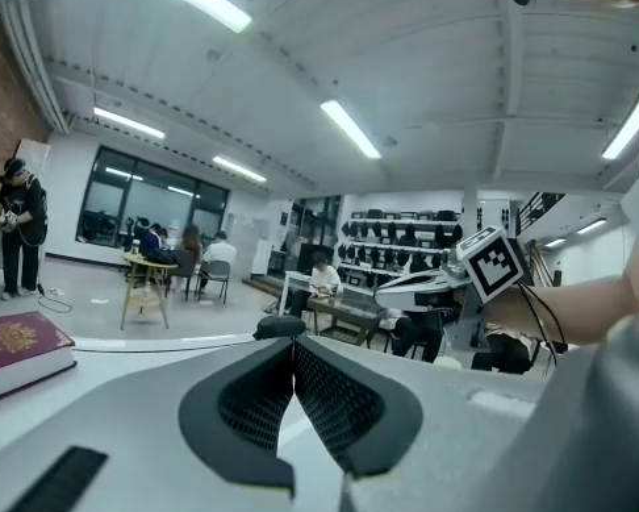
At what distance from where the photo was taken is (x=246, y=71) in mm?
1520

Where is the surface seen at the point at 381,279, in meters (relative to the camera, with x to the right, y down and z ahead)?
(1.039, 0.401, 3.287)

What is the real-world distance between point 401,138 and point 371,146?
627 millimetres

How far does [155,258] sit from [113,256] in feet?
10.300

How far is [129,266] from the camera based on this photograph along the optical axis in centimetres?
326.2

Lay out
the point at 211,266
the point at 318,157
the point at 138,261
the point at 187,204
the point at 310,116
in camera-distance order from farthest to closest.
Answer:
the point at 187,204
the point at 318,157
the point at 211,266
the point at 310,116
the point at 138,261

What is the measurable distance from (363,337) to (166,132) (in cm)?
464.5

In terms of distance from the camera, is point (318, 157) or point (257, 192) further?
point (257, 192)

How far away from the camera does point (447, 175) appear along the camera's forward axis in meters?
3.125

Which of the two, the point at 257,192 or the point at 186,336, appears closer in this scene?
the point at 186,336

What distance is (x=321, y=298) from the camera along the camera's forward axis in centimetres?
215.0

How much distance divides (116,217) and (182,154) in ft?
7.174

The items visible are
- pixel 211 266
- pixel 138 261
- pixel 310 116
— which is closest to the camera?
pixel 138 261

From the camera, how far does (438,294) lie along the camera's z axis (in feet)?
0.754

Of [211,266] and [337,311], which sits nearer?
[337,311]

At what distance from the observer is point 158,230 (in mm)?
2993

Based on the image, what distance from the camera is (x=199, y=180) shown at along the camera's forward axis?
4265mm

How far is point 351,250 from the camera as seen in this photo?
3532 mm

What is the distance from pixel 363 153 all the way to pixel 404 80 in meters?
1.575

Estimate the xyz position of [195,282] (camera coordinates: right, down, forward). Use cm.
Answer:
(-266.8, 62.5, 381.6)

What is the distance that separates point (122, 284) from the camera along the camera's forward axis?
7.800ft

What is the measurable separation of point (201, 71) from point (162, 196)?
347.2 centimetres

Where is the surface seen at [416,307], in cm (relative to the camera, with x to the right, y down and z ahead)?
(11.9, 6.4, 23.6)
